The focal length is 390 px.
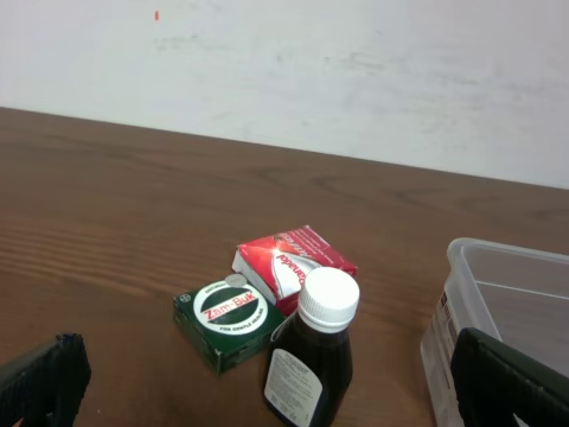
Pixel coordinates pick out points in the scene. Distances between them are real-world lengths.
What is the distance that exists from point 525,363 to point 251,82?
52.8cm

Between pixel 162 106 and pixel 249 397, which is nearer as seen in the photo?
pixel 249 397

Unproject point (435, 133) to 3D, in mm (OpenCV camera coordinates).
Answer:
(222, -118, 582)

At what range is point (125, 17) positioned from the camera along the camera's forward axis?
1.665 feet

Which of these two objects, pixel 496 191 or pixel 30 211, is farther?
pixel 496 191

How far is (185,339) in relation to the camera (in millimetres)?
289

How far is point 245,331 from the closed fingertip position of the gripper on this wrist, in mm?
190

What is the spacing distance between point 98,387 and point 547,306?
32.8 centimetres

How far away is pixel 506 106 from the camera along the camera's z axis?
55.8 cm

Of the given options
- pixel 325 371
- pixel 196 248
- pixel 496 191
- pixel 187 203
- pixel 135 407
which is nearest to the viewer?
pixel 325 371

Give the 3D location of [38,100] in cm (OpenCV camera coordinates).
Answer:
(-38.4, -17.7, 57.4)

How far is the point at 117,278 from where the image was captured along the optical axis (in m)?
0.330

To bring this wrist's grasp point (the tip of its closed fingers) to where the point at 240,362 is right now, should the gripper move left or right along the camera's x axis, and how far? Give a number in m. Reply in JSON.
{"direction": "left", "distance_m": 0.026}

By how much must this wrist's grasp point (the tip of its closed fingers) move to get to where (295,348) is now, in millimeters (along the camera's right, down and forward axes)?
(13, 41, 120)

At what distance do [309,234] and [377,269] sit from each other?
0.288ft

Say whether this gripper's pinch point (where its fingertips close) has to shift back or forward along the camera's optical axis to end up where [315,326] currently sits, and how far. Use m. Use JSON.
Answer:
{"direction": "forward", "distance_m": 0.105}

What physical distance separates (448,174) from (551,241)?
17.3 centimetres

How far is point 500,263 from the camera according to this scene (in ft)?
0.912

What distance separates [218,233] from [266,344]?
0.501 feet

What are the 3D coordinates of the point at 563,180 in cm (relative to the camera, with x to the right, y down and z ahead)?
(43.2, -5.0, 61.8)

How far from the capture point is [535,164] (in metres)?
0.605

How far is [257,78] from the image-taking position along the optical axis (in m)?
0.547

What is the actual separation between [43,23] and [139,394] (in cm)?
52.7

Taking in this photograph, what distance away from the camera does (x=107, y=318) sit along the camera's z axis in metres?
0.292

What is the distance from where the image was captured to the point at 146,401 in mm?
245

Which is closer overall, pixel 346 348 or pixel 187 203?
pixel 346 348

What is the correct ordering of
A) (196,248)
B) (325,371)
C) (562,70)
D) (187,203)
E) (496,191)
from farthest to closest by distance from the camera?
(496,191)
(562,70)
(187,203)
(196,248)
(325,371)
